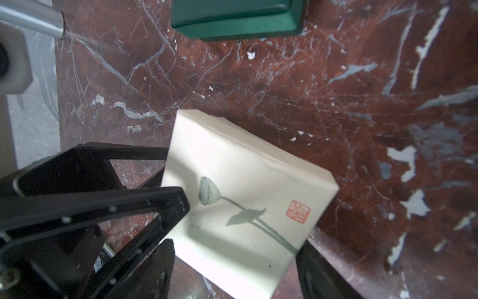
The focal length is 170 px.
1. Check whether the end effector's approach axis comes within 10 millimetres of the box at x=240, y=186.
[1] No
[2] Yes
[1] No
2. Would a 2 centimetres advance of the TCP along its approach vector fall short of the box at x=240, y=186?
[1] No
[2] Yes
[1] No
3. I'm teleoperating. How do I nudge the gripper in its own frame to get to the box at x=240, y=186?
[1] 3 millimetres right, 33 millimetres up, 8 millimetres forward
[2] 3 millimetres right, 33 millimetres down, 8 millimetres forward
[1] 3 millimetres right, 33 millimetres up, 8 millimetres forward
